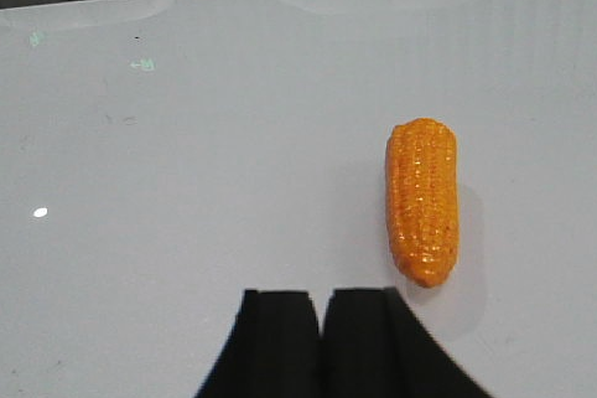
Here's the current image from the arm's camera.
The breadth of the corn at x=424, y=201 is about 4 cm.
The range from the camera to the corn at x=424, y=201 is 34 cm.
